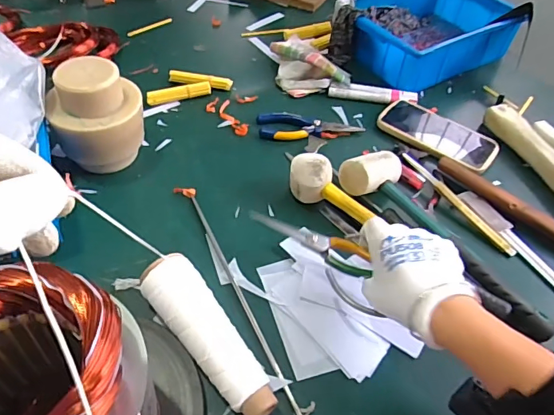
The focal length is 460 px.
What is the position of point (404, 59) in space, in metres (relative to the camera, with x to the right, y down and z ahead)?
(0.199, -0.232, 0.715)

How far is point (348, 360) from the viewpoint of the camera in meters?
0.45

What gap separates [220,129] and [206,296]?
299mm

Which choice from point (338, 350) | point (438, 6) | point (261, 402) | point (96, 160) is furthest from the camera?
point (438, 6)

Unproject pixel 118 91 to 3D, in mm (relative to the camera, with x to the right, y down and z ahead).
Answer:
(-192, -141, 551)

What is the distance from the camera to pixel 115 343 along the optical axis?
0.27 m

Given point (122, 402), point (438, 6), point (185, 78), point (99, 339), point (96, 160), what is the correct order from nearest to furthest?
point (99, 339) < point (122, 402) < point (96, 160) < point (185, 78) < point (438, 6)

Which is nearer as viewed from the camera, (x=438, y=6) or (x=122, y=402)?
(x=122, y=402)

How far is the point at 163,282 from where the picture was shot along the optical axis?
438mm

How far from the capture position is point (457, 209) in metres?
0.59

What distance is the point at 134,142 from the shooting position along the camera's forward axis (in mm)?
586

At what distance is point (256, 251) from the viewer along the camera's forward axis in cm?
53.0

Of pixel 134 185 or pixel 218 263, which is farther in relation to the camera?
pixel 134 185

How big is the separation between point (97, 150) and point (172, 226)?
0.13 metres

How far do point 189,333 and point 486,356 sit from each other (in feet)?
0.81

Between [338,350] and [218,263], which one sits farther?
[218,263]

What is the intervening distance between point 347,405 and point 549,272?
303 millimetres

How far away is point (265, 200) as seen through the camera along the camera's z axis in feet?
1.92

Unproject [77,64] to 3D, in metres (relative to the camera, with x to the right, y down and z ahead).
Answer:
(-0.229, -0.164, 0.523)

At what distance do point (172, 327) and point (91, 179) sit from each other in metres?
0.25

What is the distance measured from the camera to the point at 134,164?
61.0 cm

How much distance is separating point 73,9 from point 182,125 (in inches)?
16.86

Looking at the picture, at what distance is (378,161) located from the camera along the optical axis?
1.861 feet
